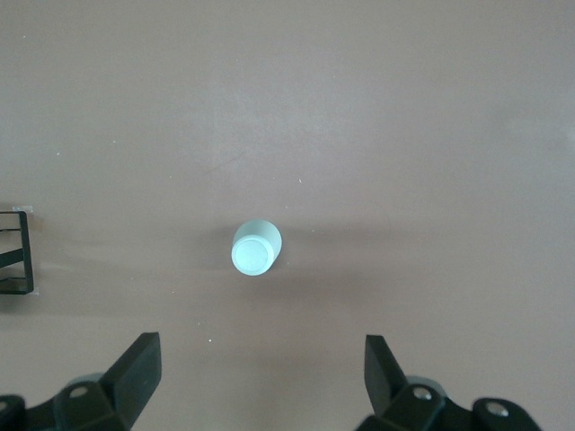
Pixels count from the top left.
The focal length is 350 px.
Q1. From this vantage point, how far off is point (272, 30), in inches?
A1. That's 19.7 in.

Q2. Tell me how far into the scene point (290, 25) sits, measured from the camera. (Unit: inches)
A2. I'd estimate 19.7 in.

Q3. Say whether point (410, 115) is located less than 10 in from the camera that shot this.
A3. no

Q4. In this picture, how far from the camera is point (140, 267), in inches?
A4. 21.6 in from the camera.

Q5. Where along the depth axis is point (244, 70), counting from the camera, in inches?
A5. Point (244, 70) sits about 20.0 in away.

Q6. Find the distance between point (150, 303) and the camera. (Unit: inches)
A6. Maybe 21.9 in.

